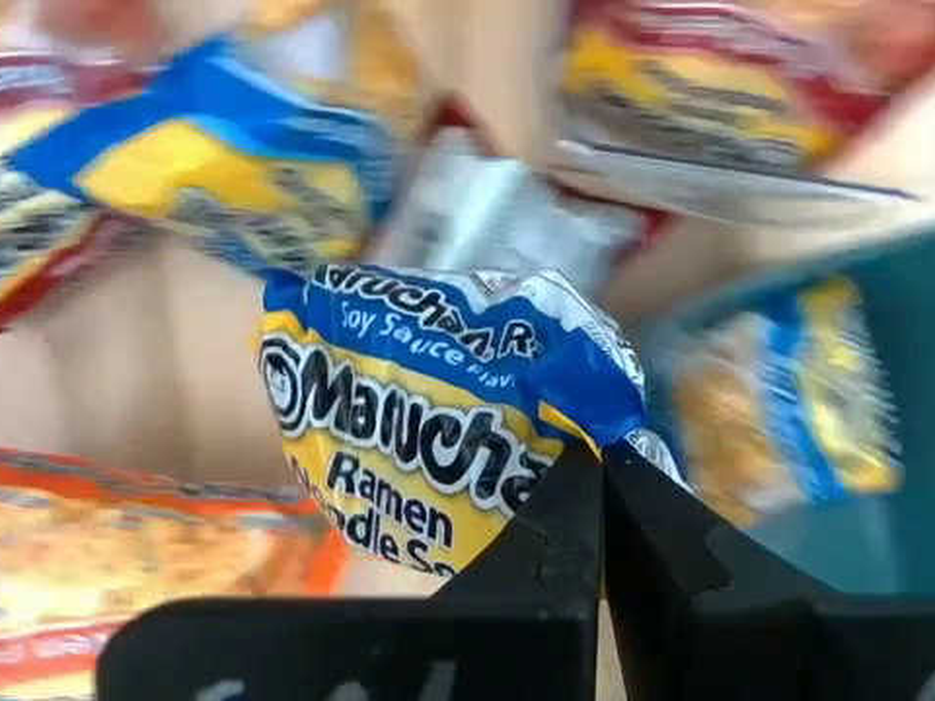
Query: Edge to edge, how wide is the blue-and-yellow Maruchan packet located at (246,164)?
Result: The blue-and-yellow Maruchan packet located at (246,164) is roughly 5 centimeters across.
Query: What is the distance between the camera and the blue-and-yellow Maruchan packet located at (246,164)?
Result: Seen from the camera, the blue-and-yellow Maruchan packet located at (246,164) lies at a depth of 17 centimeters.
